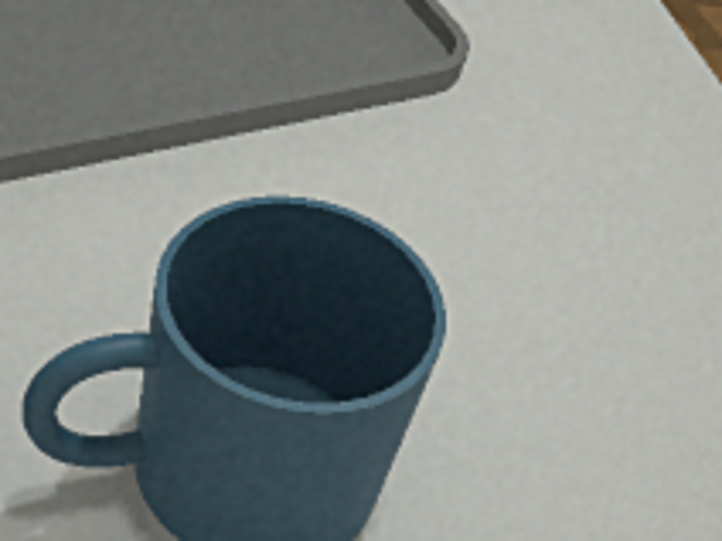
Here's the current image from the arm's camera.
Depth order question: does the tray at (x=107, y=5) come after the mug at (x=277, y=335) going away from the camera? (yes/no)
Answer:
Yes.
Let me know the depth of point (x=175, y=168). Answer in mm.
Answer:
About 470mm.
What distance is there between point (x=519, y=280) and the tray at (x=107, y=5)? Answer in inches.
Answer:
About 8.8in.
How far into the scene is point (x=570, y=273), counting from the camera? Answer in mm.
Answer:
About 474mm.
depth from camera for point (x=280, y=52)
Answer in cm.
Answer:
About 53.3cm.
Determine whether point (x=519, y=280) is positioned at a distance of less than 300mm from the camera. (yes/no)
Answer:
No.
